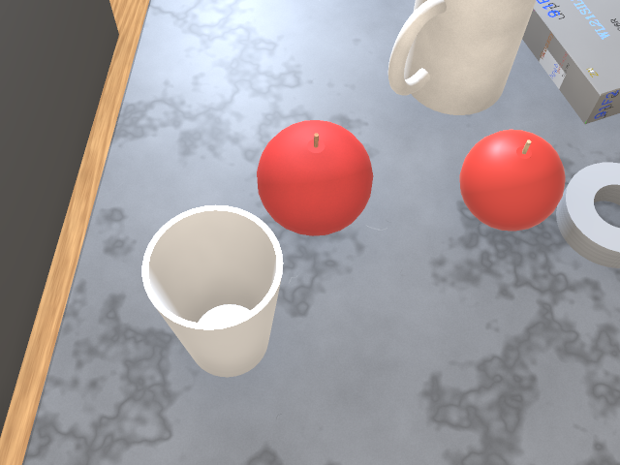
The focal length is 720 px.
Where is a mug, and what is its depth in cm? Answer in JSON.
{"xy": [458, 52], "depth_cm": 45.2}
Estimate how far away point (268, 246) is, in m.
0.350
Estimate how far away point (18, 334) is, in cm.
112.0
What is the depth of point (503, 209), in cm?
41.9
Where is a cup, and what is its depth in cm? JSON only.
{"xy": [216, 285], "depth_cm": 40.5}
